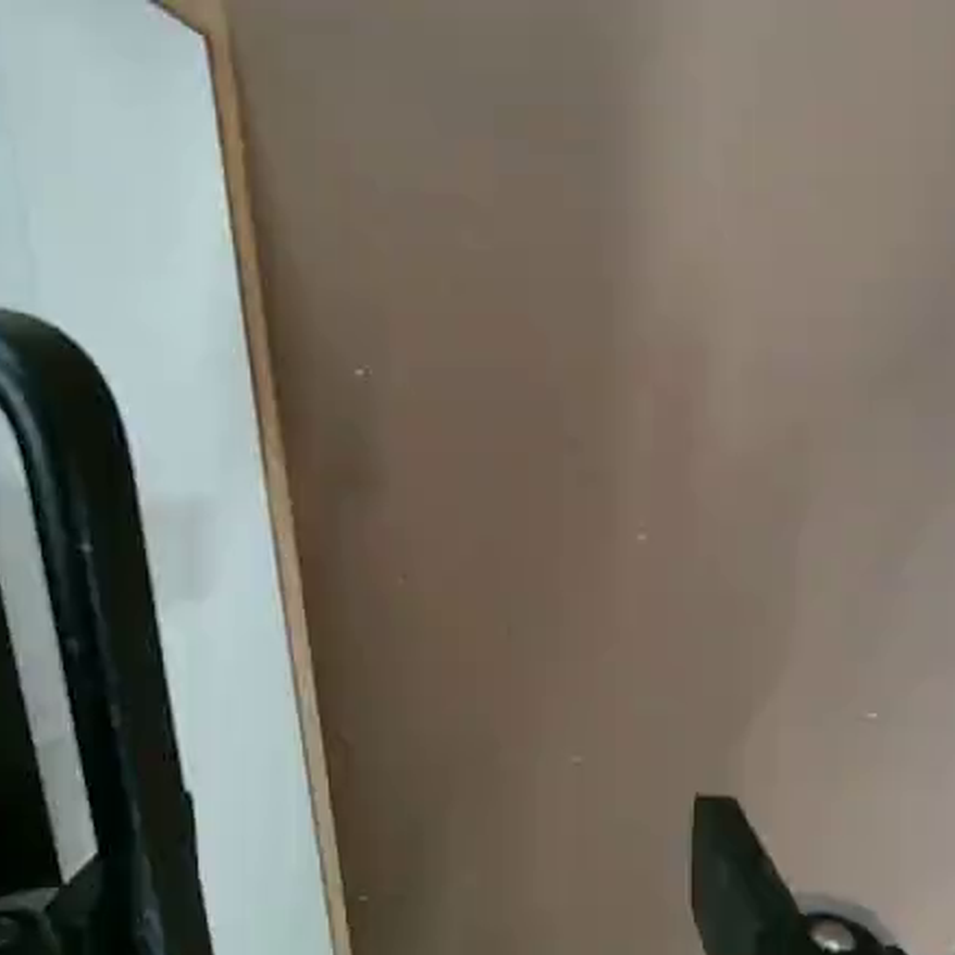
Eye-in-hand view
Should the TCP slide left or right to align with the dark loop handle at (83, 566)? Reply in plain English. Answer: In this image, the dark loop handle at (83, 566) sits on the gripper's left.
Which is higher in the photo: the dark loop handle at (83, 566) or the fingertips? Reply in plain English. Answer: The dark loop handle at (83, 566) is higher in the photo.
